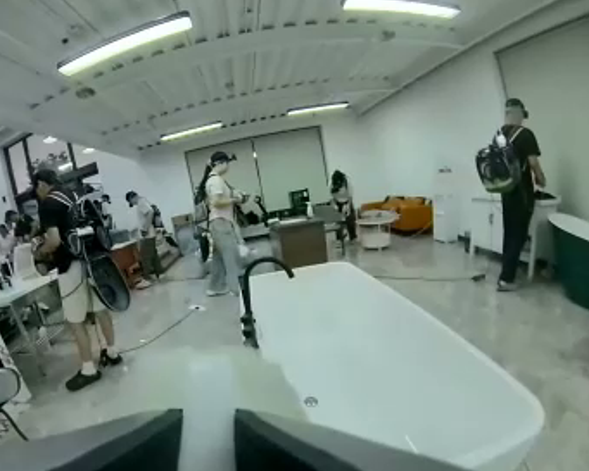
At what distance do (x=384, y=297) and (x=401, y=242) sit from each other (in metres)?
3.490

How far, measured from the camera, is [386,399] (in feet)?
3.544

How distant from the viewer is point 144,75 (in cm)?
249.6

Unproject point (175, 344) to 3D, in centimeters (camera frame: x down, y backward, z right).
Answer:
(89.9, -186.8, -95.5)

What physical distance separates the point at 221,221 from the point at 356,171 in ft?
12.851

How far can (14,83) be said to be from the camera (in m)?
1.525

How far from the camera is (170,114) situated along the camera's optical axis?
14.174 ft

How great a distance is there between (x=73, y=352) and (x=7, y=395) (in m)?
2.621

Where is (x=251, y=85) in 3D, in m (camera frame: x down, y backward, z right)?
(-2.445, -4.061, -0.565)

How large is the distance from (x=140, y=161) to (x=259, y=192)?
274.3 centimetres

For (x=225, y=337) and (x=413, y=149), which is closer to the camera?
(x=225, y=337)

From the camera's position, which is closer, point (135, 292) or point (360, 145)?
point (135, 292)

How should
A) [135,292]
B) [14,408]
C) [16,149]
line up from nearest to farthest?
1. [14,408]
2. [135,292]
3. [16,149]

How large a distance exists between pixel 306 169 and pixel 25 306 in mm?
5408

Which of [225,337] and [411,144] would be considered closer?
[225,337]

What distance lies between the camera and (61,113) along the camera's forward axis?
252.0 centimetres

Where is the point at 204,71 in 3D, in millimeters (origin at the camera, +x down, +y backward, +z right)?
(-2291, -3241, -1063)

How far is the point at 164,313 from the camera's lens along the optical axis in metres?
2.537

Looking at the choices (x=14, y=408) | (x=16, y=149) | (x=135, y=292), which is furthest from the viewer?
(x=16, y=149)

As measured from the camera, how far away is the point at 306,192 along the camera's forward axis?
18.741ft

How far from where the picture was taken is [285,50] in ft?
10.510

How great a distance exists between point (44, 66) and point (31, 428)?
10.472 ft

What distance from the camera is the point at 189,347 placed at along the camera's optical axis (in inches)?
71.50
